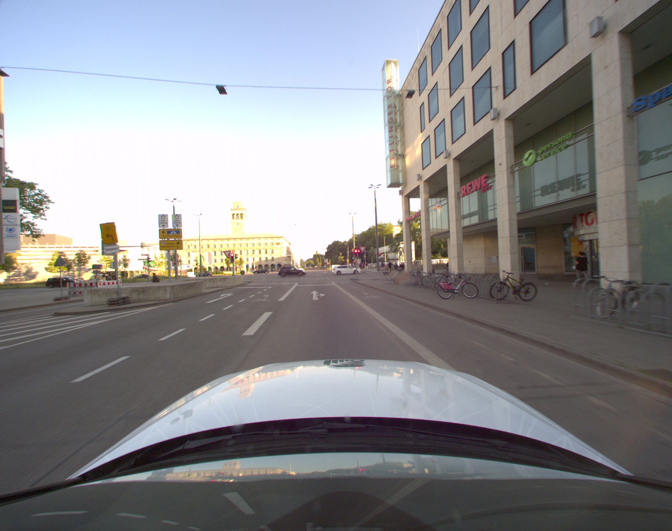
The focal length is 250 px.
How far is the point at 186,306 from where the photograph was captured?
34.4 ft

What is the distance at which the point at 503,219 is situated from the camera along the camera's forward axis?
14141mm

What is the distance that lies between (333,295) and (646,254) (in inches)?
545

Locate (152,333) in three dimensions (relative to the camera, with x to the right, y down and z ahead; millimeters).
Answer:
(-4564, 1661, 6091)

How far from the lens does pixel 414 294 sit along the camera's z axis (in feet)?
39.3

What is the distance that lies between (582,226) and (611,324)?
13427 millimetres

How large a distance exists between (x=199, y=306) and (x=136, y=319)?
2.64 meters

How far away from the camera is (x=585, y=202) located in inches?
524

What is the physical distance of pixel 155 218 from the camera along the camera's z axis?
17.0m

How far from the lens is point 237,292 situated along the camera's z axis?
54.1 ft

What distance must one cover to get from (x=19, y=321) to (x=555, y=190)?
82.2 feet

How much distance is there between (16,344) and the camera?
17.7 ft

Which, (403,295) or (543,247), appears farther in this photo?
(543,247)

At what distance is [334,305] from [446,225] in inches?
818

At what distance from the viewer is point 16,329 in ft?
24.2

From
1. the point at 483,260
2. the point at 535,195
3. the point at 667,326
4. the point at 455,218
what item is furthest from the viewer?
the point at 483,260

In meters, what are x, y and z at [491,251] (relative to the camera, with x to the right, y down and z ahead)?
(14.68, -1.17, 24.50)

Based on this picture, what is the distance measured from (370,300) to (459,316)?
4.54 metres

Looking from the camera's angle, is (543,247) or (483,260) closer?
(543,247)

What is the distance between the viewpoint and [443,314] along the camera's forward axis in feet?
25.2

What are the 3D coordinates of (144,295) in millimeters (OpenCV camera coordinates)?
(-9263, 1475, 11887)

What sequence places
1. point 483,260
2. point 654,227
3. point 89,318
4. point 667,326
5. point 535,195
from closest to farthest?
point 667,326
point 89,318
point 654,227
point 535,195
point 483,260

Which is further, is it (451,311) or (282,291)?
(282,291)
